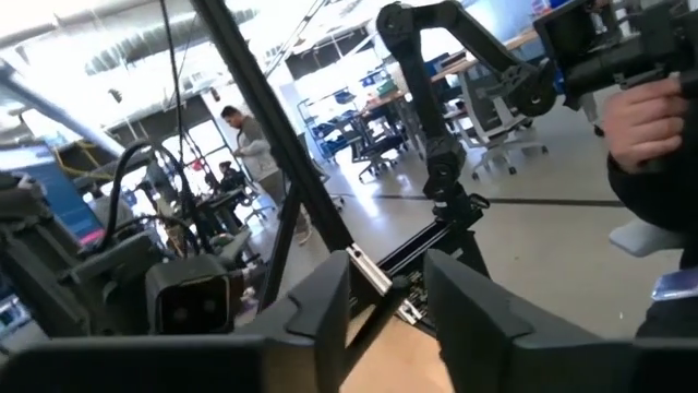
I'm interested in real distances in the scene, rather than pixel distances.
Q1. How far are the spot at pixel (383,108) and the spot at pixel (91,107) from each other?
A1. 3.52 m

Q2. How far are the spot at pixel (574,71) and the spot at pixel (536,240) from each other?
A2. 1.71 m

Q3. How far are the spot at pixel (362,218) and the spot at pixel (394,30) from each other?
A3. 3.14 m

